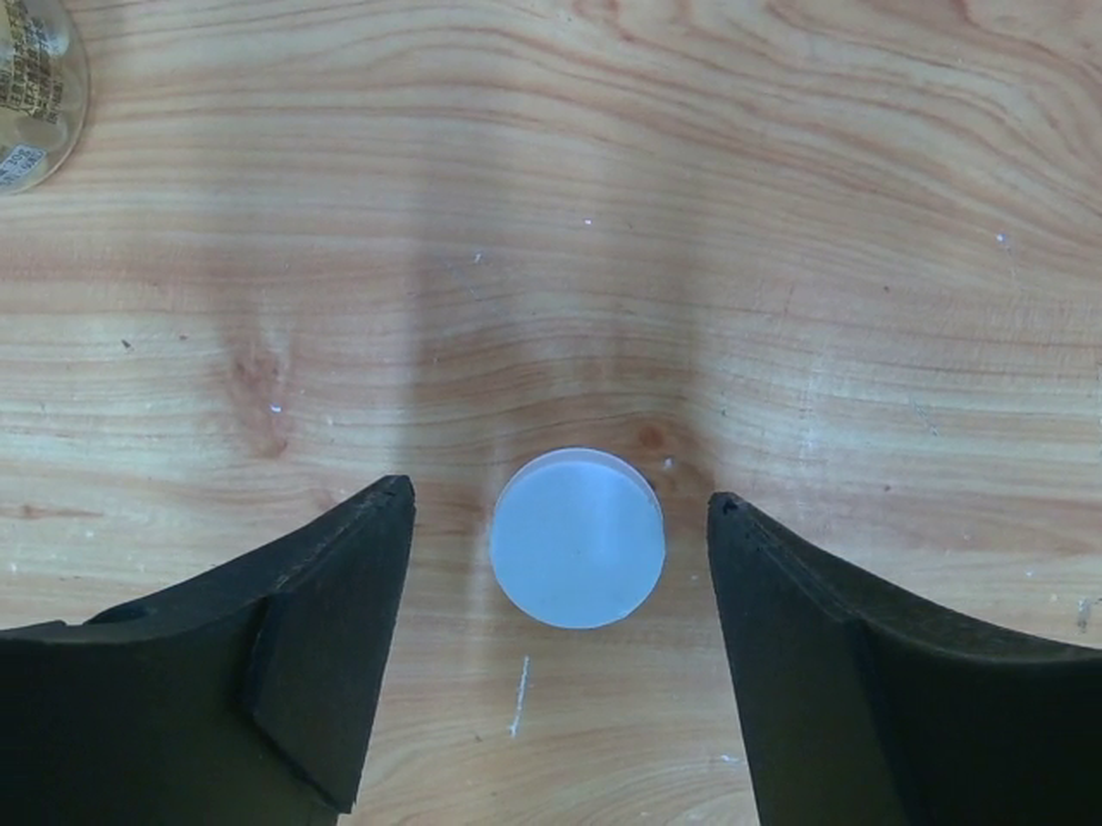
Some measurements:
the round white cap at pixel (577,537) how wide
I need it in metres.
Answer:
0.038 m
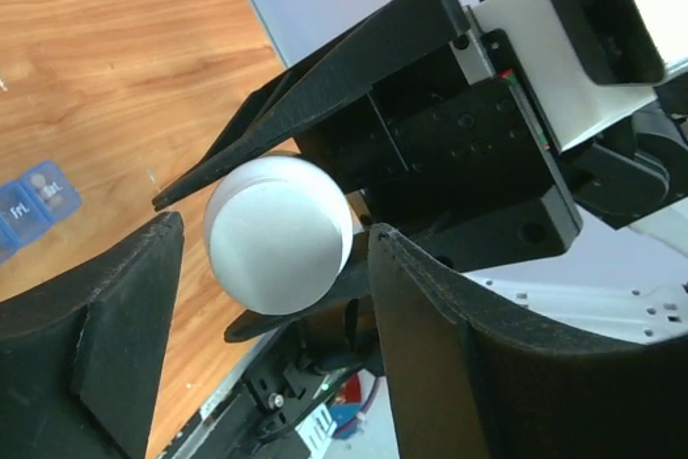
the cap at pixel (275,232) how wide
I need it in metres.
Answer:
0.045 m
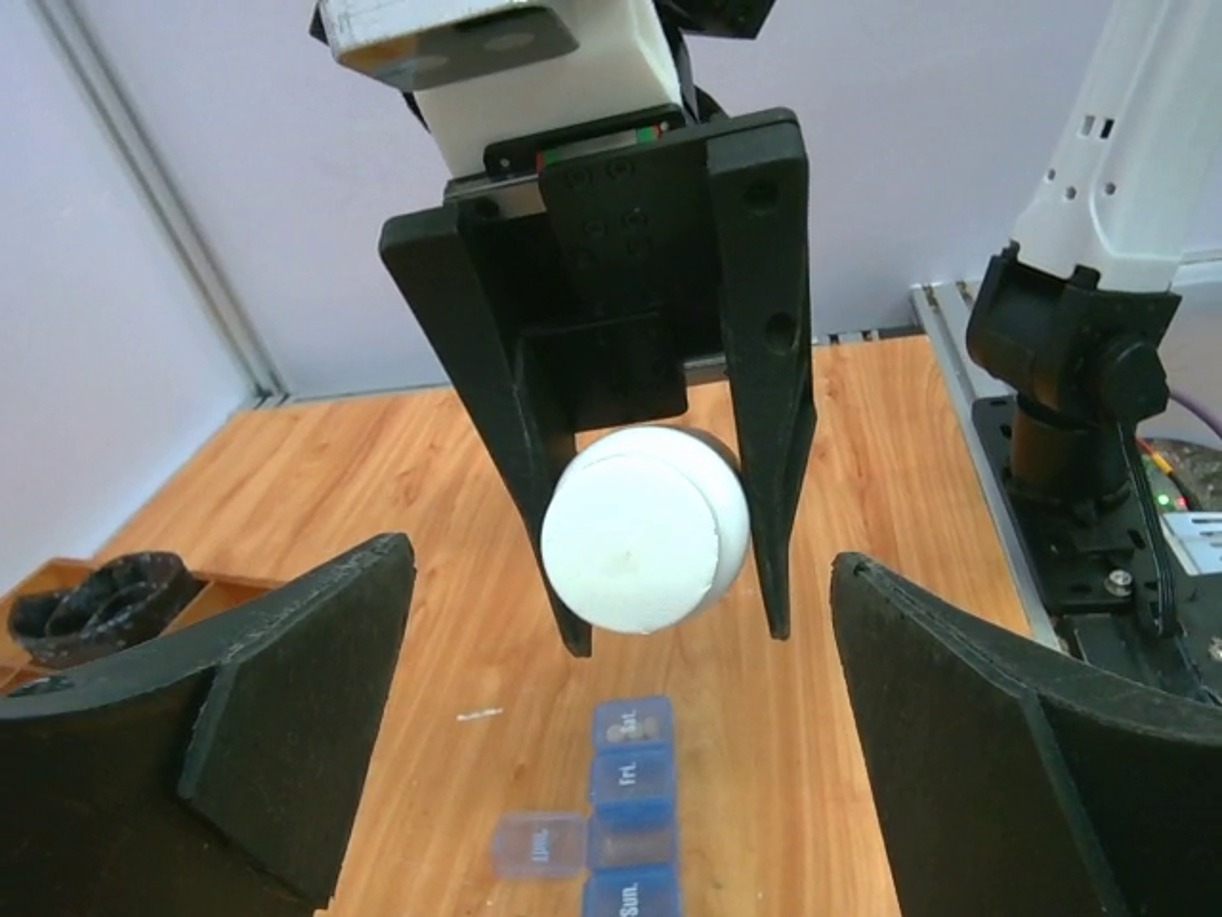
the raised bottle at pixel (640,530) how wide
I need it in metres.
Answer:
0.048 m
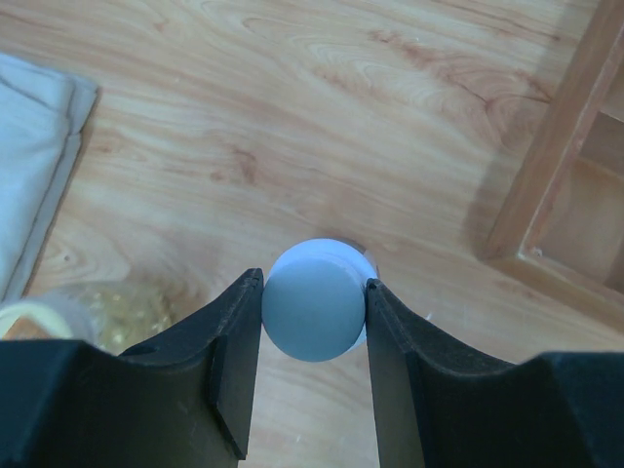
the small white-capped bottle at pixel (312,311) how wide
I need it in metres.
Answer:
0.036 m
